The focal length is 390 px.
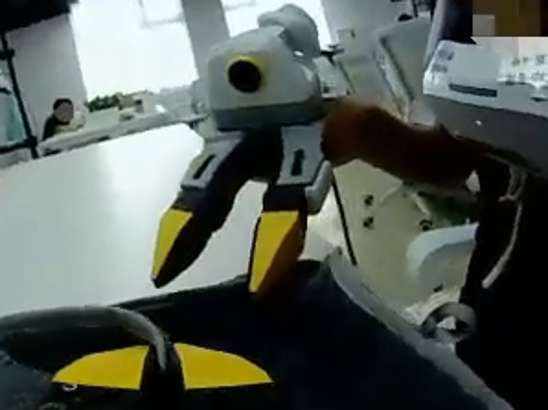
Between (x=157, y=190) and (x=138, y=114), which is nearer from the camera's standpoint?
(x=157, y=190)

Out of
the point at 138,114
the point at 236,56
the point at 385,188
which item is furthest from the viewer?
the point at 138,114

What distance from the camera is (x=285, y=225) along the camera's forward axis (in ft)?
0.675

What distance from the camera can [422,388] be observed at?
15.0 cm

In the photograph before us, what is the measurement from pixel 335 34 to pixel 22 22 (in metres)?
5.099

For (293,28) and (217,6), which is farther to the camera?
(217,6)

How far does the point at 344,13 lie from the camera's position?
18.700 ft

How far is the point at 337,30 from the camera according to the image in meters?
5.741

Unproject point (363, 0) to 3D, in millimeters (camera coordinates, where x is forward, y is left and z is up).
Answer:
(5675, -1661, 3197)

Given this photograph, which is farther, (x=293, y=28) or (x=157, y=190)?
(x=157, y=190)

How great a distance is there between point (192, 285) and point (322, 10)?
6.263m

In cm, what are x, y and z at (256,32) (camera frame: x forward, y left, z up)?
(25.1, 0.7, 11.8)

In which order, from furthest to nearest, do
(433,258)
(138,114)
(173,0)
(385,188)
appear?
(173,0) > (138,114) > (385,188) > (433,258)

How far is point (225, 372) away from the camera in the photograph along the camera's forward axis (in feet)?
0.312

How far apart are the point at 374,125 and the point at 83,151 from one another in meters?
1.514

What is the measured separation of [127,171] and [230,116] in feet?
2.285

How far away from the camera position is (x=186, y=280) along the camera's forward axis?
354 millimetres

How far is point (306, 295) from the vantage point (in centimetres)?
22.0

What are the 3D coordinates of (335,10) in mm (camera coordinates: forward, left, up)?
(5674, -1157, 3017)

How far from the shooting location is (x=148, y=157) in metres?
1.038

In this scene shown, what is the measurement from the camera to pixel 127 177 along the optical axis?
2.742ft

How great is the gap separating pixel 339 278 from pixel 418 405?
79 millimetres

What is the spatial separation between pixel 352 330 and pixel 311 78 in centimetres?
16.2
